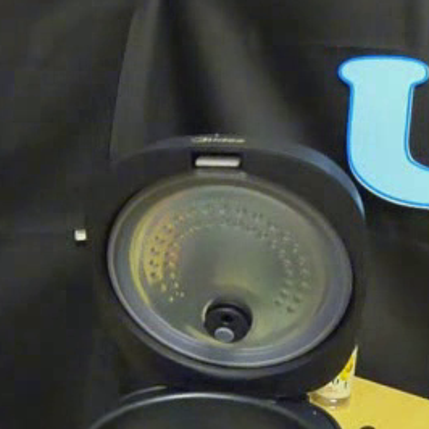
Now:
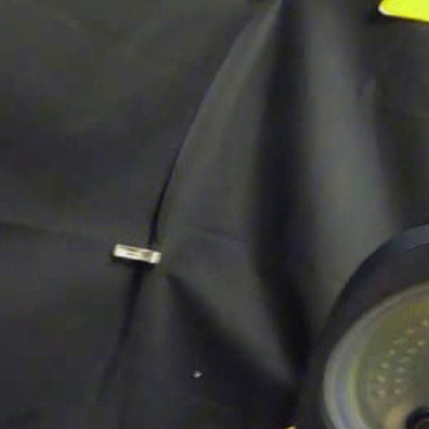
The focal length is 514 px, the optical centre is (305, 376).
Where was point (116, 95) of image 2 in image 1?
[30, 111]
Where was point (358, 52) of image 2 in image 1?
[235, 6]
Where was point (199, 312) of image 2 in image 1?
hidden
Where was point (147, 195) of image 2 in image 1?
[90, 183]
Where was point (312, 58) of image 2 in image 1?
[198, 24]
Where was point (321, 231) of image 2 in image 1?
hidden
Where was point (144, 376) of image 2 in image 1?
hidden
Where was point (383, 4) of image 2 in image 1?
out of view
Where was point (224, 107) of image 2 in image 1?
[138, 89]
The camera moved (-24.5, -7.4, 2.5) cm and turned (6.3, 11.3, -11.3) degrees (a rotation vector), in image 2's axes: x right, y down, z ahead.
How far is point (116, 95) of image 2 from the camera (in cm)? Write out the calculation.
In image 1: (30, 111)
Lens distortion: too large to triangulate
Estimated depth ≈ 69.3 cm
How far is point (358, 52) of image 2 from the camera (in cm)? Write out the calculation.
In image 1: (235, 6)
Lens distortion: too large to triangulate
Estimated depth ≈ 83.6 cm
